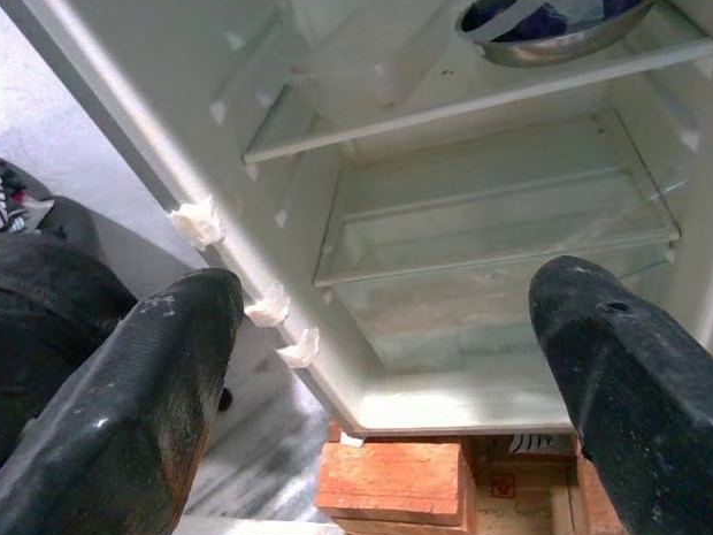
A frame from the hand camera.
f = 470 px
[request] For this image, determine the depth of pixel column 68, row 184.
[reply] 1011 mm.
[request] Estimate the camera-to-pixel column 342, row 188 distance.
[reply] 667 mm.
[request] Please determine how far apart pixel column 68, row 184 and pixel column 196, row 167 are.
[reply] 799 mm.
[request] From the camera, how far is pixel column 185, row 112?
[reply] 383 mm.
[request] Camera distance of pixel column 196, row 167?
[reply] 387 mm.
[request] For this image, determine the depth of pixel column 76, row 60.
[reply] 307 mm.
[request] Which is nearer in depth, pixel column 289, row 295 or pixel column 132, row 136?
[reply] Pixel column 132, row 136.
